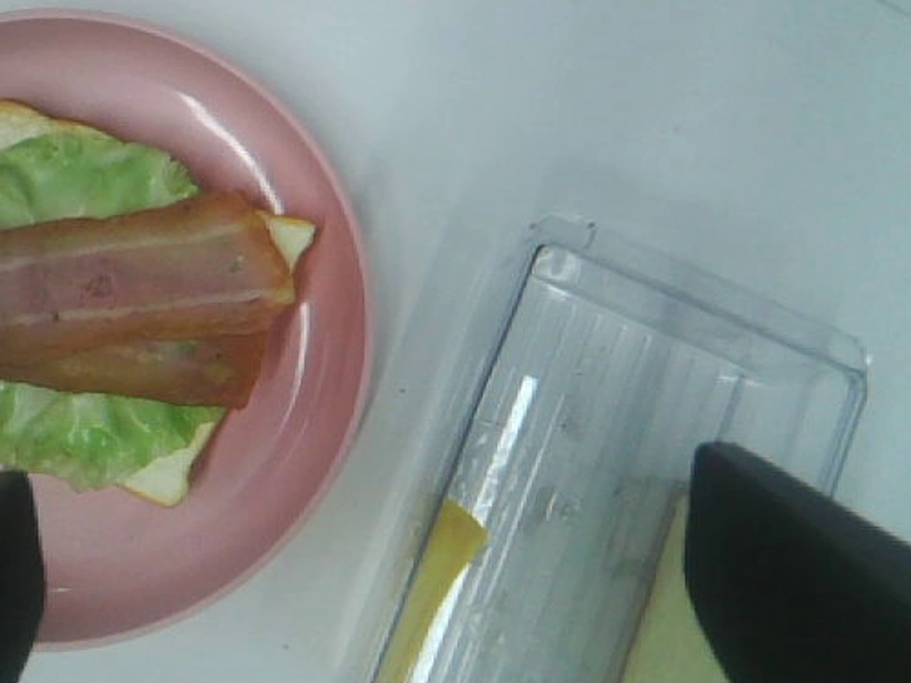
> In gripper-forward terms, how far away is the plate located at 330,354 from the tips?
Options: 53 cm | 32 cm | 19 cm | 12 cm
19 cm
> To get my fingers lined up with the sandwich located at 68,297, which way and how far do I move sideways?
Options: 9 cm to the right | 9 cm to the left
9 cm to the left
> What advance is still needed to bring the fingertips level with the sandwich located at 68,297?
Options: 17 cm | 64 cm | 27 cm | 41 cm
17 cm
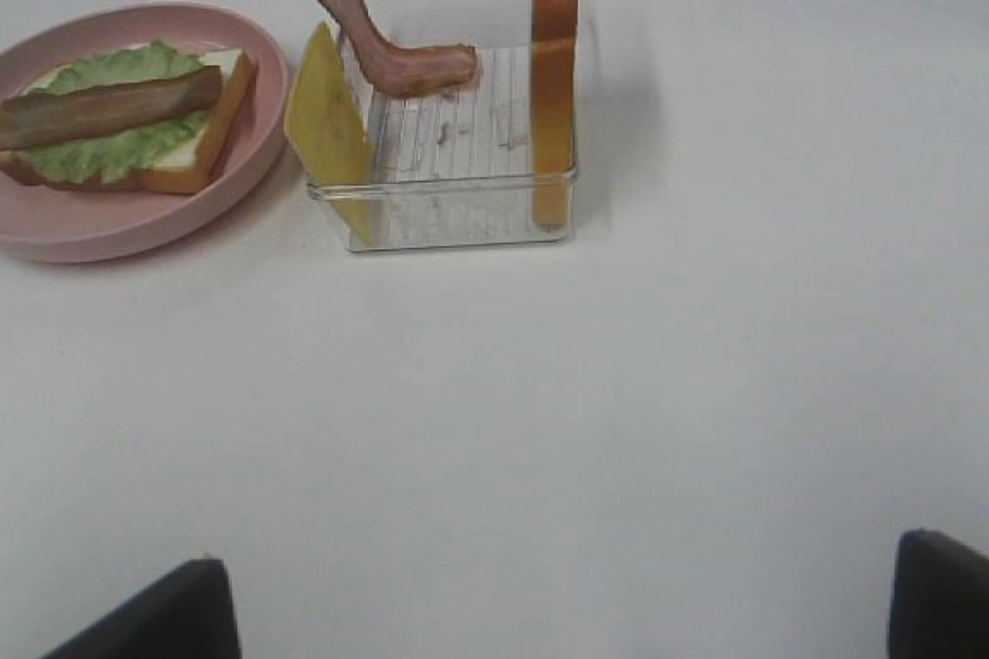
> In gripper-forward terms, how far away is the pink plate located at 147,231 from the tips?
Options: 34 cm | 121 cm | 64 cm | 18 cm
34 cm
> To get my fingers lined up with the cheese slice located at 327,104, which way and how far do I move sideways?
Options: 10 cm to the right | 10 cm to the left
10 cm to the left
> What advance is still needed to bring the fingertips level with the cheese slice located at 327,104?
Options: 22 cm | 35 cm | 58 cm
35 cm
